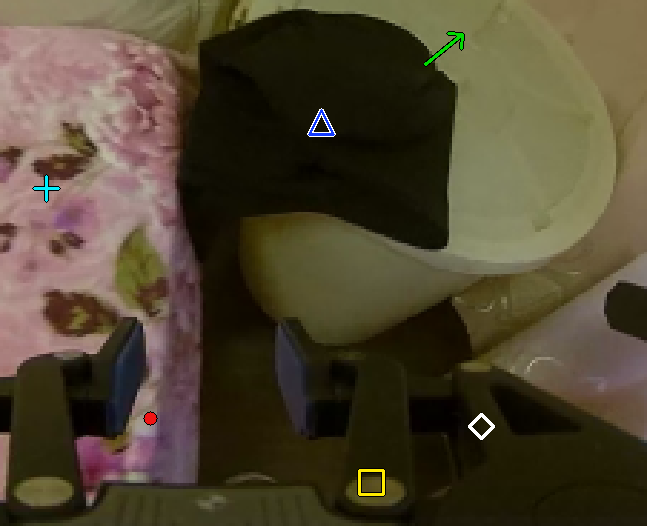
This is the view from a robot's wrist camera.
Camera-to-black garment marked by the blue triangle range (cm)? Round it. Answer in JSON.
{"result_cm": 47}
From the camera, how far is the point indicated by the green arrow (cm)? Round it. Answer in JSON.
{"result_cm": 69}
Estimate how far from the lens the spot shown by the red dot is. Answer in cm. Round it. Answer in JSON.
{"result_cm": 43}
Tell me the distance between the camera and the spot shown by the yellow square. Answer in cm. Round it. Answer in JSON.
{"result_cm": 7}
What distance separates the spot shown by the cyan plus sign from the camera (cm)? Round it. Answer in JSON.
{"result_cm": 46}
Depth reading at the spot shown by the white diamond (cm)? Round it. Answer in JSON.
{"result_cm": 8}
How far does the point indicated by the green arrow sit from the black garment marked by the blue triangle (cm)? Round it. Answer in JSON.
{"result_cm": 34}
